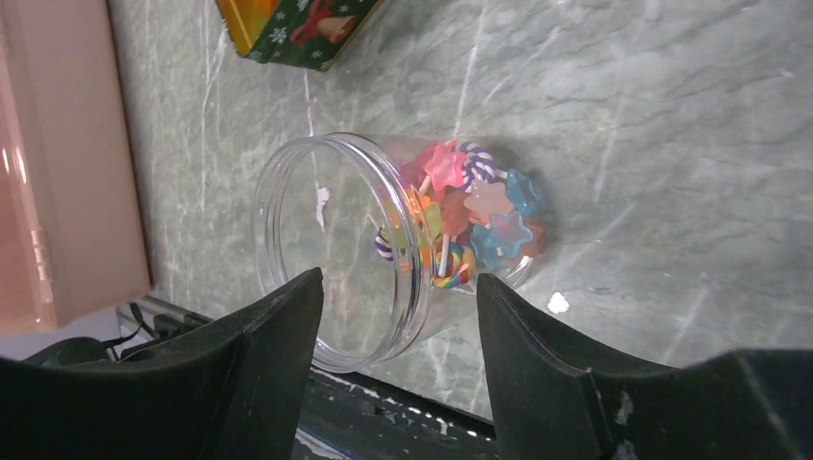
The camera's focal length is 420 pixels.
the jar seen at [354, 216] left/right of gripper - Left.
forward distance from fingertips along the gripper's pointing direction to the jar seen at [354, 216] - 4.0 in.
